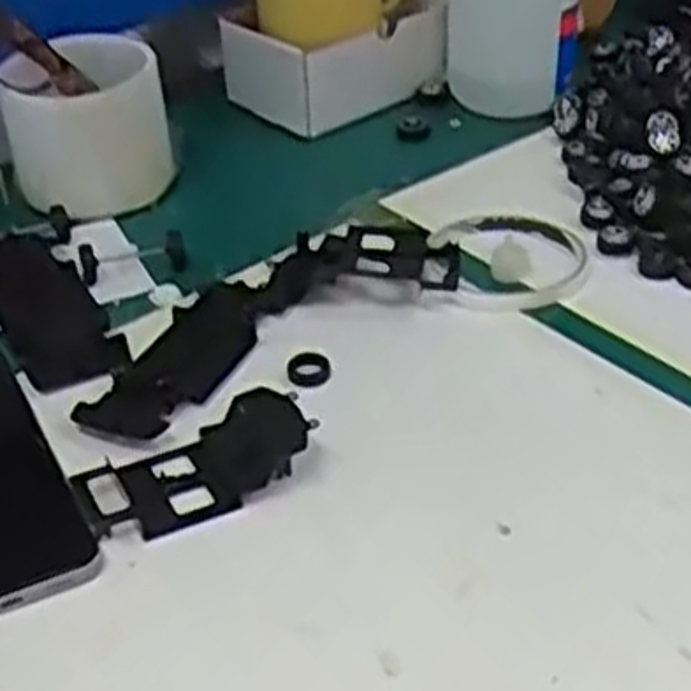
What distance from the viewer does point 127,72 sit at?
0.673 meters

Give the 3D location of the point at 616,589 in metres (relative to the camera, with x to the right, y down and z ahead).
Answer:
(0.100, 0.090, 0.449)

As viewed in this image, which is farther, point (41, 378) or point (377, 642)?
point (41, 378)

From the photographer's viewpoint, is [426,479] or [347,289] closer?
[426,479]

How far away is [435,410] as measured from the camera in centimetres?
54.0

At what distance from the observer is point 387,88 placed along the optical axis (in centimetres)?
78.6

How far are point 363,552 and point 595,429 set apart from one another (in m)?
0.122

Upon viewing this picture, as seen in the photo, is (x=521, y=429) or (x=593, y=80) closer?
(x=521, y=429)

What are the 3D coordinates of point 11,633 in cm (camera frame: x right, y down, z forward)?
(-12.2, 10.5, 45.1)

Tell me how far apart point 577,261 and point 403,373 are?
13.1 cm

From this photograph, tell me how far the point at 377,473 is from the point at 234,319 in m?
0.134

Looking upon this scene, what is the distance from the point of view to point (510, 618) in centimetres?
44.2

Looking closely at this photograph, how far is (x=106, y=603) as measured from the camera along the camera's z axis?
17.97 inches

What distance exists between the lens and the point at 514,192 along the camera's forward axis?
2.269ft

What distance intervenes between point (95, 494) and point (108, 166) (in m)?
0.230

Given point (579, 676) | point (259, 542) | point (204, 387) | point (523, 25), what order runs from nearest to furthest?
point (579, 676), point (259, 542), point (204, 387), point (523, 25)

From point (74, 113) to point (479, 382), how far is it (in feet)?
0.862

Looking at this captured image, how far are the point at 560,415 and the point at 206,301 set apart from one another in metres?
0.187

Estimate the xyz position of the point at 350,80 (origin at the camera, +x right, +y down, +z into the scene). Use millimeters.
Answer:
(3, -163, 769)

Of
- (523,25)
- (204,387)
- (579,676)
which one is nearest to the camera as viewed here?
(579,676)

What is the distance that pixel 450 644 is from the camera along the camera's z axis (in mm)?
434

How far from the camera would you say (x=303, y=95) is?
754 mm

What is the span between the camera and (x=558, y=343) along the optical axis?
583 mm
